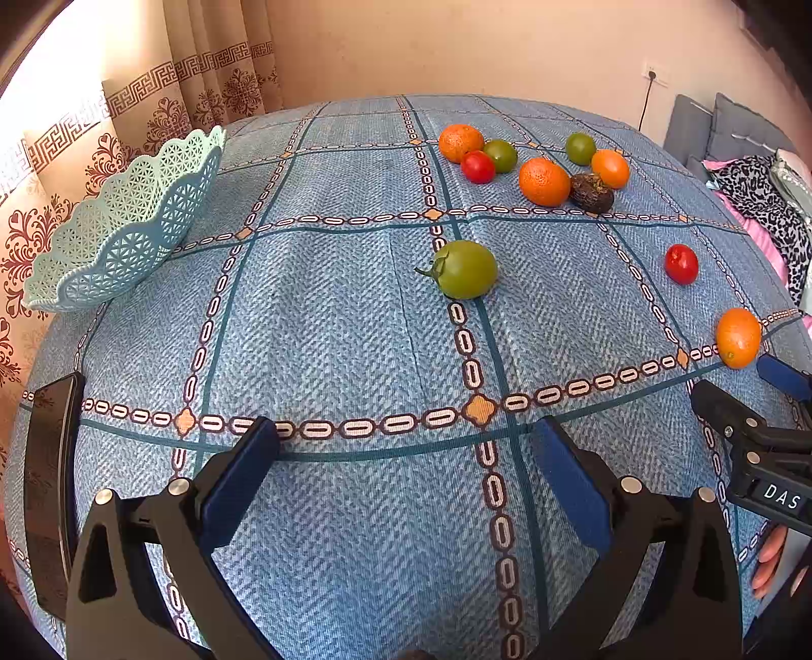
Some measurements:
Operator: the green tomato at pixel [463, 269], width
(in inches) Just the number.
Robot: 1
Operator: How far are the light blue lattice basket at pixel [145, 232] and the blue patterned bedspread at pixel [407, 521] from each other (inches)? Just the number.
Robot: 7
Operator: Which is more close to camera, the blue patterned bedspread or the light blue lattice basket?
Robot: blue patterned bedspread
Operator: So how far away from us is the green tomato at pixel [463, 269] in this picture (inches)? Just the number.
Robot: 5
